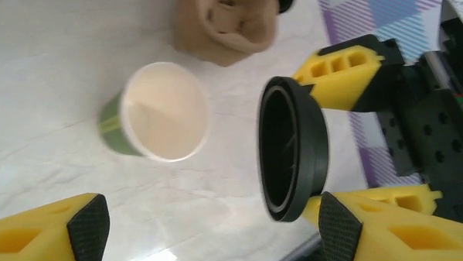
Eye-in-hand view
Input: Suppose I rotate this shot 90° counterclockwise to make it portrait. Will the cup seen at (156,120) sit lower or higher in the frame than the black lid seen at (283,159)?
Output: lower
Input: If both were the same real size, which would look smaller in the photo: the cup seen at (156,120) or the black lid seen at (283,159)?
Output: the cup
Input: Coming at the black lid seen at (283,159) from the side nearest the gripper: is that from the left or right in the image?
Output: left
